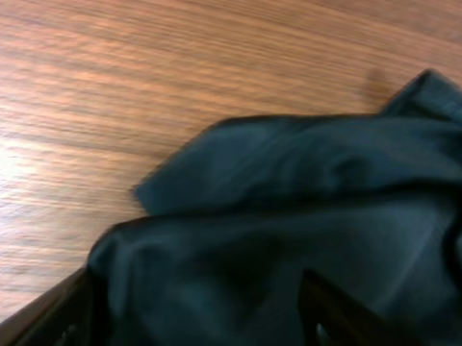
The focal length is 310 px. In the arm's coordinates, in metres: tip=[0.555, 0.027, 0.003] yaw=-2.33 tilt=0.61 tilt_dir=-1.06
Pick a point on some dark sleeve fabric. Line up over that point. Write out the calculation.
Dark sleeve fabric: pixel (306, 211)
Where the gripper would land: (193, 279)
Gap right in the picture ≈ 0.042 m
Gap up in the picture ≈ 0.023 m
Picture right, in the arm's axes = (cos(yaw), sin(yaw)) = (cos(-2.33), sin(-2.33)) = (-0.688, -0.725)
Picture up, in the arm's axes = (-sin(yaw), cos(yaw)) = (0.725, -0.688)
Move = gap right * picture right + gap up * picture up = 0.042 * (-0.688, -0.725) + 0.023 * (0.725, -0.688) = (-0.012, -0.046) m
New position = tip + move = (0.555, 0.027) + (-0.012, -0.046) = (0.543, -0.019) m
Length of the move = sqrt((-0.012)^2 + (-0.046)^2) = 0.048 m
Lined up before moving (within 0.02 m)? 0.048 >= 0.02, so no
